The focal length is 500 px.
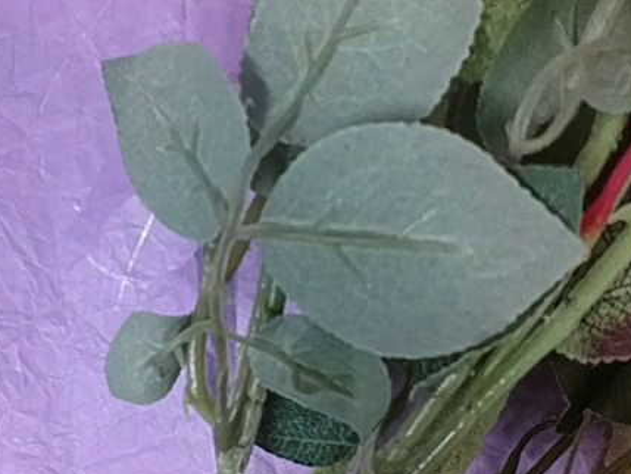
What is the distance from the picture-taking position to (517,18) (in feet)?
0.21

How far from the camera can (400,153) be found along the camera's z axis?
63 mm

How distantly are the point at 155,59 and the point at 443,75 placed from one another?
0.05 metres

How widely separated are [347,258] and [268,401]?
3.6cm

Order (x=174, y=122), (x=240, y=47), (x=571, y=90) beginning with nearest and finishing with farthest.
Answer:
1. (x=571, y=90)
2. (x=174, y=122)
3. (x=240, y=47)

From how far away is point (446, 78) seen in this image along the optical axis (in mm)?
64

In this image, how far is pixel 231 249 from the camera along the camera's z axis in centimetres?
8.0

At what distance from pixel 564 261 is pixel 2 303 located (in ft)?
0.47

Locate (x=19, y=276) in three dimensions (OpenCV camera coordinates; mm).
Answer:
(-86, 10, 127)

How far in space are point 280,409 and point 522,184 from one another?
5.9 cm

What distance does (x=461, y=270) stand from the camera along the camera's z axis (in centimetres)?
6.0

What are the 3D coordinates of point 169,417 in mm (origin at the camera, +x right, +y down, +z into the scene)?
(-40, 49, 127)

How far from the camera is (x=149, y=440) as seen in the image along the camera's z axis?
0.13 metres

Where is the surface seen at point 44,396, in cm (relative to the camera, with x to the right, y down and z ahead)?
(-8.2, 4.7, 13.0)

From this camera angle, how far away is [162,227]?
0.12 metres

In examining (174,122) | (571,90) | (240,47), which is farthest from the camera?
(240,47)

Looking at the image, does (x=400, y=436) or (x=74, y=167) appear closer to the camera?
(x=400, y=436)

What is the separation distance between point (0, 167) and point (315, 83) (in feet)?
0.35

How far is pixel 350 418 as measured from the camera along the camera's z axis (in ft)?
0.26

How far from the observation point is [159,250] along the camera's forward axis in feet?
0.41

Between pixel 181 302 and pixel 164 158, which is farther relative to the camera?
pixel 181 302

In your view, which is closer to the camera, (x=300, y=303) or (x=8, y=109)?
(x=300, y=303)
